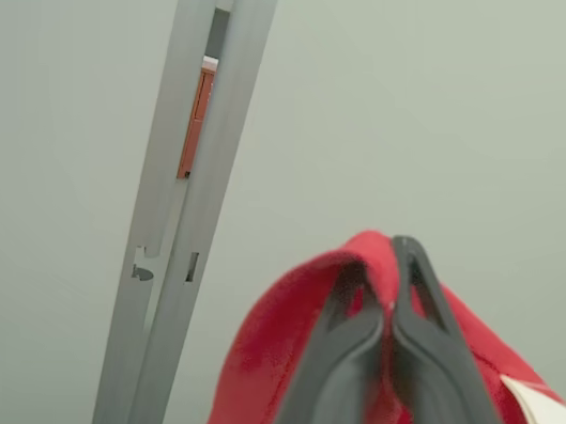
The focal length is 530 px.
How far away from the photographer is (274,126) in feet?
1.81

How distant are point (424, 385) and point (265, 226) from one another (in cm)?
52.3

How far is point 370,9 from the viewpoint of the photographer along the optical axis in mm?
541

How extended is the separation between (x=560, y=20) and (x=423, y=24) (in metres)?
0.21

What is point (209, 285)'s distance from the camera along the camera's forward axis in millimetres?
593

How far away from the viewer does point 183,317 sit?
600 mm

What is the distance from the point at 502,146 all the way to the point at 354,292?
649 mm

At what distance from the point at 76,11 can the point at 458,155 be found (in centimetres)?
44.3

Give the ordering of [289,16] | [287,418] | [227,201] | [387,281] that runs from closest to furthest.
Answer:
[287,418]
[387,281]
[289,16]
[227,201]

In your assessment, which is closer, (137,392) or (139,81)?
(139,81)

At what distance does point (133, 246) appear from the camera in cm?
54.9

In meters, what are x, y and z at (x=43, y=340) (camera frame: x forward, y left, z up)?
(0.552, 0.236, -0.128)

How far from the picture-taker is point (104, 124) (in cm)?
49.7

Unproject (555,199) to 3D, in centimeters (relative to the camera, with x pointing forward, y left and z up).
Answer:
(74.1, -41.1, 2.1)

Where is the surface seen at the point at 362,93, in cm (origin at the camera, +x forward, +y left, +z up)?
(57.1, -8.8, 13.1)

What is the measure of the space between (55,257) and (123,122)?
0.15 metres

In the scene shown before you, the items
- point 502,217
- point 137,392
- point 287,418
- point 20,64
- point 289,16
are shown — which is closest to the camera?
point 287,418

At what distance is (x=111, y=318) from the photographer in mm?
570

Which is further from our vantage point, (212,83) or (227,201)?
(227,201)

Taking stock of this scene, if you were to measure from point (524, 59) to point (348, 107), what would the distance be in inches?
9.97

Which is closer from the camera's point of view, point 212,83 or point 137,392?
point 212,83

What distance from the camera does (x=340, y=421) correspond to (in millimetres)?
65

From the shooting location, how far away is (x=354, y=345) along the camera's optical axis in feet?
0.25
